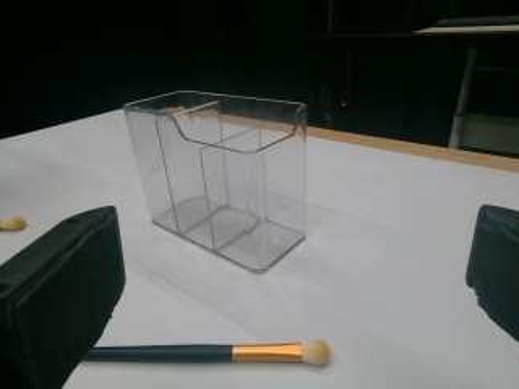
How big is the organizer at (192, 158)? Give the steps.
True span ≈ 12.3 cm
Edges: (214, 94), (214, 253)
Span in pixels = 253 − 94 = 159 px
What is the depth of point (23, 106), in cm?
98.5
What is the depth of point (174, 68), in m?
1.34
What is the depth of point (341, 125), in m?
2.13
